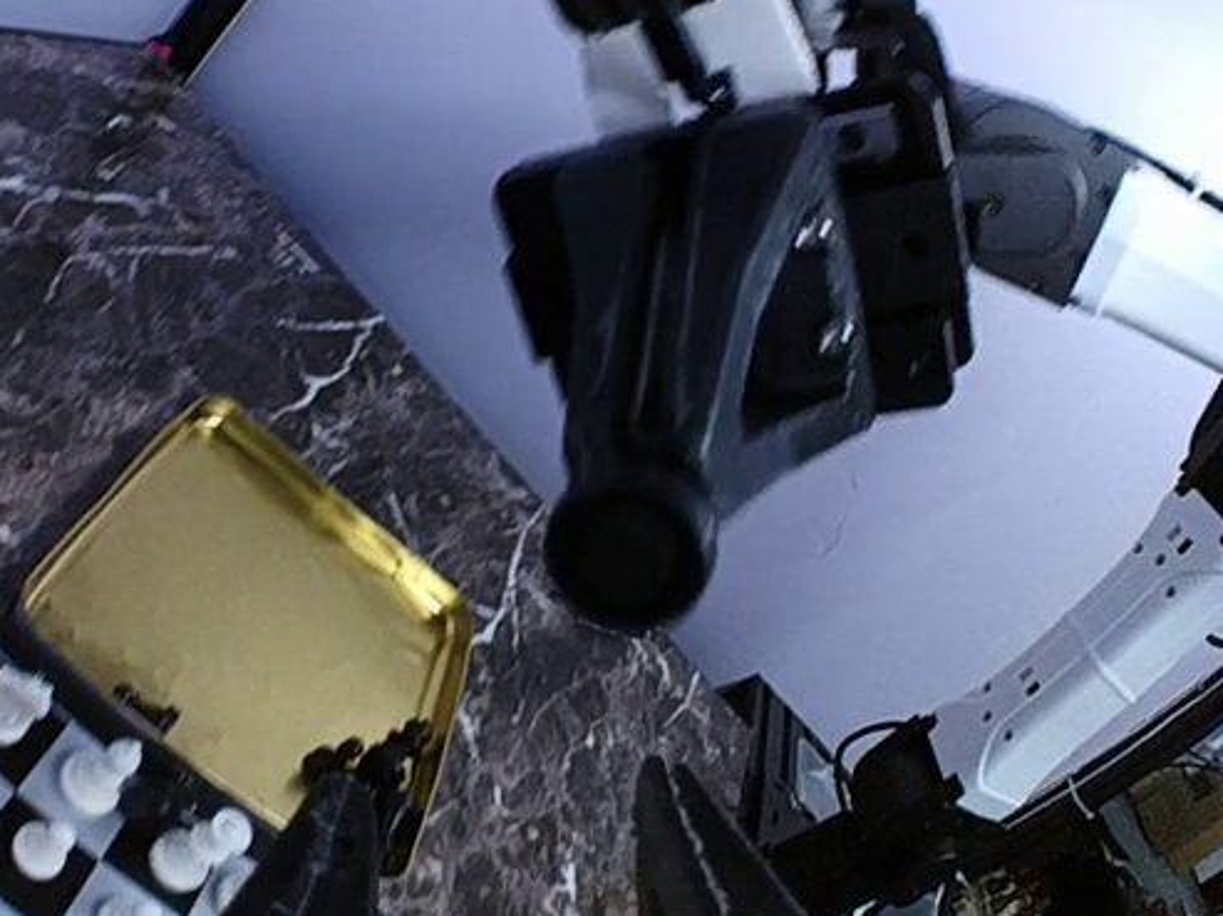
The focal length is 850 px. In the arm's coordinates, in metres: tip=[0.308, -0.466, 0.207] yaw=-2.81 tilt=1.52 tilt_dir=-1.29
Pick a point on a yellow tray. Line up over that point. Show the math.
Yellow tray: at (224, 587)
Spot straight below the gripper: below the image
Offset right in the image: about 0.015 m
Offset up in the image: about 0.191 m
Image right, in the arm's axes = (cos(yaw), sin(yaw)) = (cos(-2.81), sin(-2.81)) = (-0.946, -0.326)
Image up, in the arm's axes = (-sin(yaw), cos(yaw)) = (0.326, -0.946)
Move = offset right * image right + offset up * image up = 0.015 * (-0.946, -0.326) + 0.191 * (0.326, -0.946) = (0.048, -0.186) m
New position = tip + move = (0.308, -0.466) + (0.048, -0.186) = (0.356, -0.652) m
Distance to move = sqrt(0.048^2 + (-0.186)^2) = 0.192 m
Lined up already (within 0.02 m)? 0.192 >= 0.02, so no
